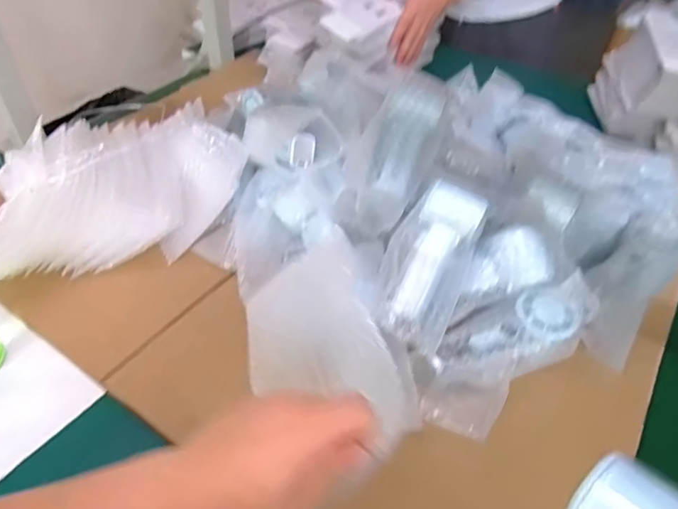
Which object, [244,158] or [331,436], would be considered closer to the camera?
[331,436]

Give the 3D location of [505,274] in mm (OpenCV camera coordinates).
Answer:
(158, 19, 502)

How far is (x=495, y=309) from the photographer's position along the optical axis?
1.665 feet

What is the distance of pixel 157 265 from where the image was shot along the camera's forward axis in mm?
604

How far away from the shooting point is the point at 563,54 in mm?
1123

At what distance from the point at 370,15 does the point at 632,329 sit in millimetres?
656

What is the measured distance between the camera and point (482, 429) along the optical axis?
46.5cm

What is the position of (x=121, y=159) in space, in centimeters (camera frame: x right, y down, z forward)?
(-27.8, -12.1, 63.3)

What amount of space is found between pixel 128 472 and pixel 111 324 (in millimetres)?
294

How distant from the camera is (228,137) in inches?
26.28

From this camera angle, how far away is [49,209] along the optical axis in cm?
56.7

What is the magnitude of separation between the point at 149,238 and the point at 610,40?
1.001 metres

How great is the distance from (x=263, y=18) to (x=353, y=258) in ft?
2.405

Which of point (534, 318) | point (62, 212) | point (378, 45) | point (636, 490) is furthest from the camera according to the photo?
point (378, 45)

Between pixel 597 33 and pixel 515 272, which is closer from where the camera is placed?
pixel 515 272

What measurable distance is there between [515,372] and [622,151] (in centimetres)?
40.4

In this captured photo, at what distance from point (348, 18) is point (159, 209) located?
0.512 m

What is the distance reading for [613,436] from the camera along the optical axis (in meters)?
0.548

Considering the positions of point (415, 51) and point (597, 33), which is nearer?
point (415, 51)

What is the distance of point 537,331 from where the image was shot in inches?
19.19

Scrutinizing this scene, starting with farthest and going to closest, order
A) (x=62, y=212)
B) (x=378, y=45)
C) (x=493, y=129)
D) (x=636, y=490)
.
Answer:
(x=378, y=45)
(x=493, y=129)
(x=62, y=212)
(x=636, y=490)

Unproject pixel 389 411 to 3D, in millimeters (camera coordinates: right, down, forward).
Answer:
(44, 139, 459)

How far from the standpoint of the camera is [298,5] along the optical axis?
3.762 feet
